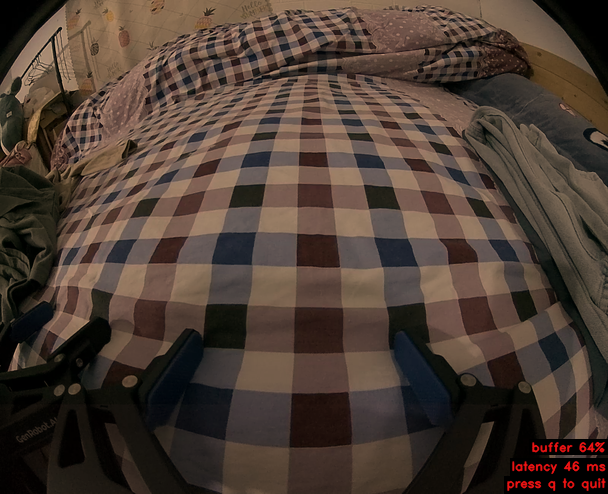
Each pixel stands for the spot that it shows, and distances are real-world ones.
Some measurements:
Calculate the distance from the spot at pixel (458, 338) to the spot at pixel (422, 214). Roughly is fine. 93 mm
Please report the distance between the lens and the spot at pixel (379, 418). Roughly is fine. 75 mm
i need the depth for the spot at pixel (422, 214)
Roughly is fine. 152 mm
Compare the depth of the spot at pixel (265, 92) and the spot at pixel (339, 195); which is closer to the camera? the spot at pixel (339, 195)
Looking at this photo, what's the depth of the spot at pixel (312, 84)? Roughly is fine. 385 mm
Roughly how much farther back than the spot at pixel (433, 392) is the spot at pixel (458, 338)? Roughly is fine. 33 mm
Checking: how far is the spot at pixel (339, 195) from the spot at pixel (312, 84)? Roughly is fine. 398 mm
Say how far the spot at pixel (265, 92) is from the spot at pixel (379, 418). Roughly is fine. 515 mm
